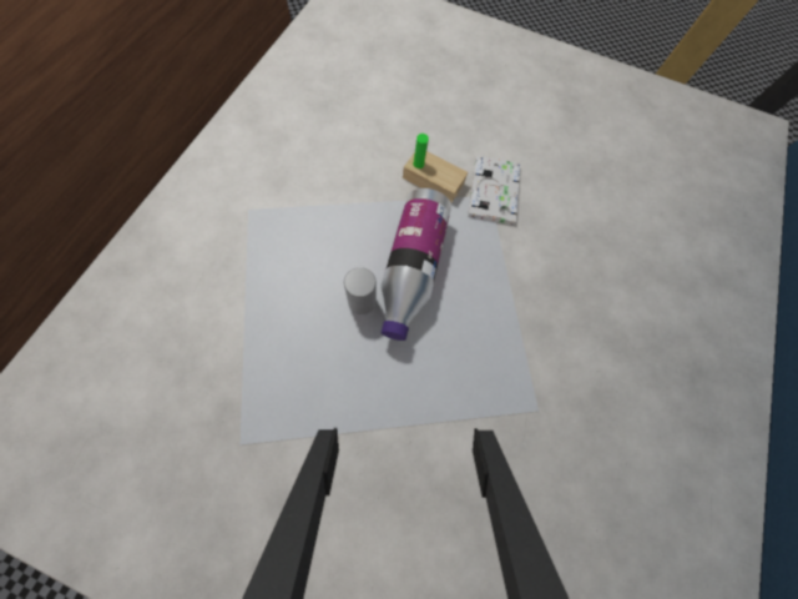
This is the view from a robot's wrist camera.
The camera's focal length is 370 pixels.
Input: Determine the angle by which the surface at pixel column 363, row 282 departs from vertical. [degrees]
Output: 90°
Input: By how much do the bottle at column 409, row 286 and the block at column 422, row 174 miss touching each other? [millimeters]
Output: 30 mm
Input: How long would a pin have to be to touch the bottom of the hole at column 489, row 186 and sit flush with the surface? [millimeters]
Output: 4 mm
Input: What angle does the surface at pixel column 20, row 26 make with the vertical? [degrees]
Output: 0°
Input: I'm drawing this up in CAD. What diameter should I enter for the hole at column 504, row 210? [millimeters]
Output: 16 mm
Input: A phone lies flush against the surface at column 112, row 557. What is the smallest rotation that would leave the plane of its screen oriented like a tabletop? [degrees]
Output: 0°
